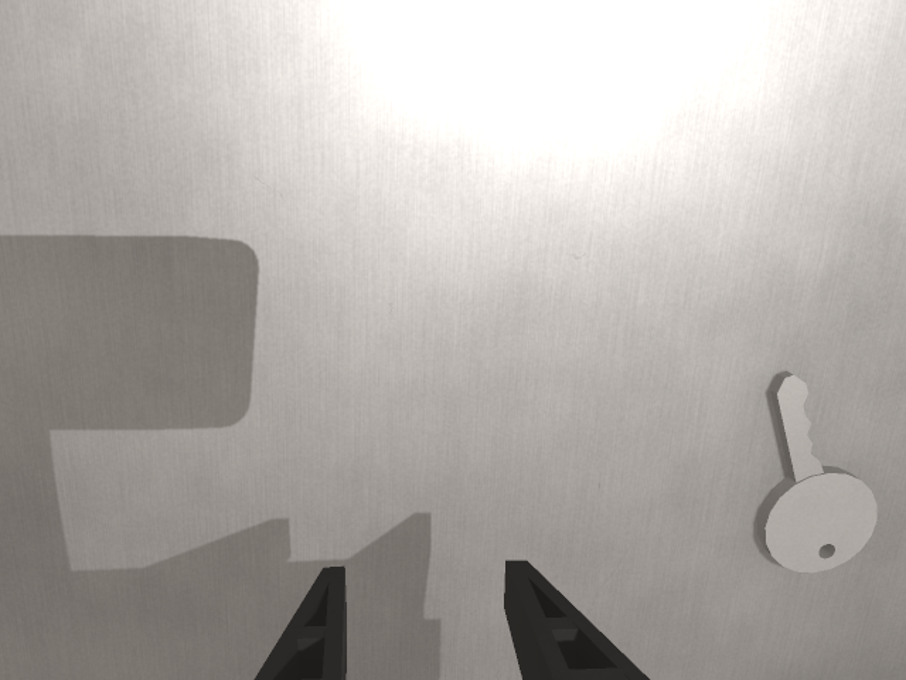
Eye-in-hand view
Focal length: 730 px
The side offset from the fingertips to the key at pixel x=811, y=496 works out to 9.3 cm right.
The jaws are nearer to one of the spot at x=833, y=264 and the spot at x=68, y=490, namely the spot at x=68, y=490.
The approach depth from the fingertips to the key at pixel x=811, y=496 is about 3.8 cm.
